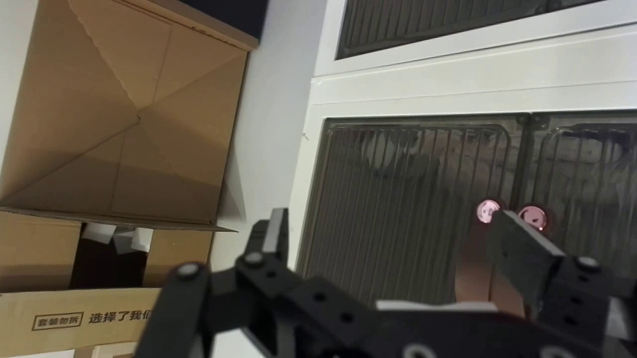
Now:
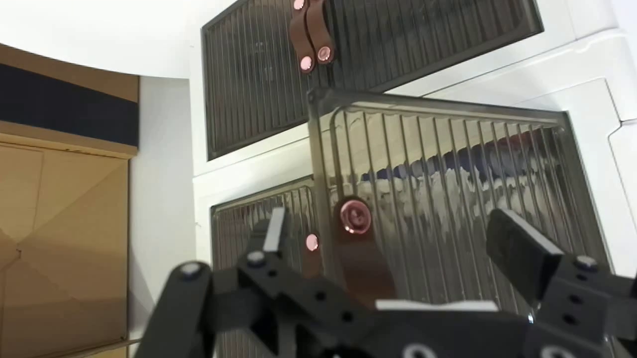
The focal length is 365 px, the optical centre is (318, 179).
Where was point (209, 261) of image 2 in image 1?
[308, 184]
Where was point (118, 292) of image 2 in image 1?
[214, 181]
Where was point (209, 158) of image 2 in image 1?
[338, 55]
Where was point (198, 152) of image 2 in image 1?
[326, 47]
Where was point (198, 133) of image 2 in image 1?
[332, 20]
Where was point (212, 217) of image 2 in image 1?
[325, 132]
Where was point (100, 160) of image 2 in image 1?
[222, 46]
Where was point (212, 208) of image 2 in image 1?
[327, 120]
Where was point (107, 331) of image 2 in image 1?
[199, 212]
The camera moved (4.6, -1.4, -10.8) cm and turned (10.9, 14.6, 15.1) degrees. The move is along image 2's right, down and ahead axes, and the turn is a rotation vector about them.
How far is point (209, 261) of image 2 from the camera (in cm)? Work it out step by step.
Match in image 1: (308, 184)
Lens distortion: small
Corrected for the turn = (308, 184) rotated by (-10.9, -14.6, -15.1) degrees = (223, 271)
Parallax in x = 223 - 209 = 14 px
Pixels from centre = 223 - 318 = -95 px
Depth = (focal length * move right - pixels from centre * move ahead) / parallax = (365 * 4.6 - (-95) * (-10.8)) / 14 = (1679 - 1026) / 14 = 653 / 14 = 46.6 cm
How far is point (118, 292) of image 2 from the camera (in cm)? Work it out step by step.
Match in image 1: (214, 181)
Lens distortion: small
Corrected for the turn = (214, 181) rotated by (-10.9, -14.6, -15.1) degrees = (114, 300)
Parallax in y = 300 - 292 = 8 px, too small to triangulate
Depth by eye: about 114.1 cm
